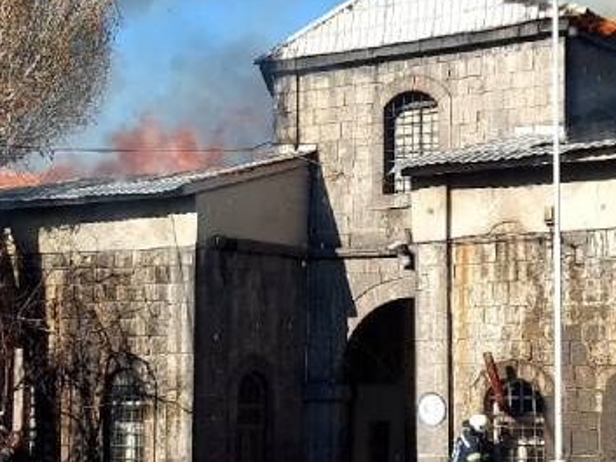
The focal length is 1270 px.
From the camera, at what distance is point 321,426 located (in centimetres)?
2197

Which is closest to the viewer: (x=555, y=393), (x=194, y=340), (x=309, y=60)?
(x=555, y=393)

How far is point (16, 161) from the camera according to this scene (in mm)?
21942

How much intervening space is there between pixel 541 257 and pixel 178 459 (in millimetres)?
6477

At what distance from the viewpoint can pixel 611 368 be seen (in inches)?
653

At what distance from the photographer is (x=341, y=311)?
2220 centimetres

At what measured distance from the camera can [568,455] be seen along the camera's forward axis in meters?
16.8

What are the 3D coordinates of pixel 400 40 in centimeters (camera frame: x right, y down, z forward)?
(167, -343, 2294)

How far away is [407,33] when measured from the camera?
75.7 feet

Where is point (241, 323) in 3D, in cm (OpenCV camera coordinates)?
(-108, 152, 2091)

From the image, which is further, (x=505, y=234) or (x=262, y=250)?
(x=262, y=250)

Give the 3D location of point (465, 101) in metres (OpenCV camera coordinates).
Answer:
(2.73, -2.24, 22.03)

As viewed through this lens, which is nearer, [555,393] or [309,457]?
[555,393]

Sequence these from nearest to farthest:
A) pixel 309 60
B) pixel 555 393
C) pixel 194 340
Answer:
pixel 555 393 → pixel 194 340 → pixel 309 60

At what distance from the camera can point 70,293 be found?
21155mm

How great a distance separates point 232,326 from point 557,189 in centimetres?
727

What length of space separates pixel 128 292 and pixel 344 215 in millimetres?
4305

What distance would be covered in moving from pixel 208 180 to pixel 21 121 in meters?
3.51

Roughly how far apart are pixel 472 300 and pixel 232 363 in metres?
4.48

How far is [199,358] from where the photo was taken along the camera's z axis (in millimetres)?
19886

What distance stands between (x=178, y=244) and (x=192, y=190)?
92cm

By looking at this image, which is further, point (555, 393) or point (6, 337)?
point (6, 337)

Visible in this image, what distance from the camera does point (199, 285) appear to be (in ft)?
65.4
